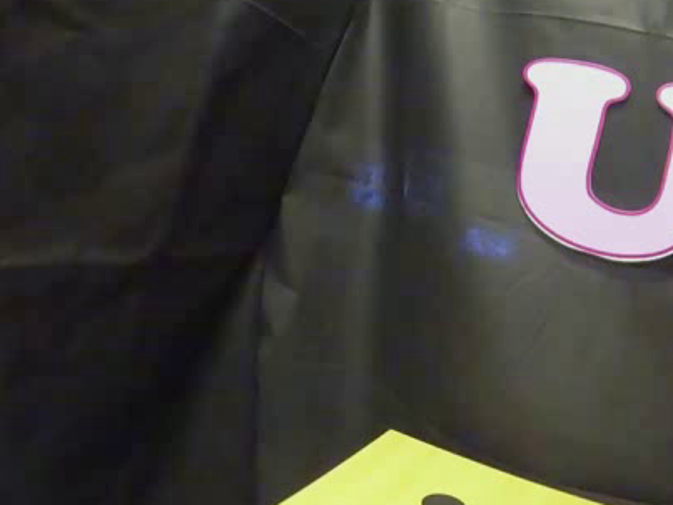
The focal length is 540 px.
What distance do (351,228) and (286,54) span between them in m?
0.334

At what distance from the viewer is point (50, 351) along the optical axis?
1.665ft

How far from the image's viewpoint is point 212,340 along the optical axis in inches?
32.27

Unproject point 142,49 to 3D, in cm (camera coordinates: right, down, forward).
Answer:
(-21.7, -25.8, 52.4)

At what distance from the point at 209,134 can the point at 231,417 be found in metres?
0.538

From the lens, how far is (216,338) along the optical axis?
0.831 metres

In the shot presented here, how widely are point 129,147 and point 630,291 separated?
25.49 inches

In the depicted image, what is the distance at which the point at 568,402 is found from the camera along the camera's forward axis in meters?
0.647

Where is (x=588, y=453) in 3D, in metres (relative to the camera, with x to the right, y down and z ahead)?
(0.347, 0.313, 0.623)

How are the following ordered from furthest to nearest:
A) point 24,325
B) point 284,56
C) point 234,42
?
point 284,56 → point 234,42 → point 24,325

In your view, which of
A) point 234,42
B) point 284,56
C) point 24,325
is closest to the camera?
point 24,325

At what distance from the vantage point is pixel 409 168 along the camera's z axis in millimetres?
823

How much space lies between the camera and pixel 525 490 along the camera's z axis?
0.537 m

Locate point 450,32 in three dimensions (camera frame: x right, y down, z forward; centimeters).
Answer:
(17.9, -41.2, 78.8)

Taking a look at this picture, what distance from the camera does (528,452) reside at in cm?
66.9

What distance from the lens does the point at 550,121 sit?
69.7 centimetres

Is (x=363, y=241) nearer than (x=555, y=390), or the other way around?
(x=555, y=390)

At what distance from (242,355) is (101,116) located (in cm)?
52.1

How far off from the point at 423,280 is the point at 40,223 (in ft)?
1.766

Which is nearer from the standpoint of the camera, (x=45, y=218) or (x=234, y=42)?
(x=45, y=218)

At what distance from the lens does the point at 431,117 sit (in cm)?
79.9

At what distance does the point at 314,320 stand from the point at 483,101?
0.484 metres

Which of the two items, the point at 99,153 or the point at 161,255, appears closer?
the point at 99,153
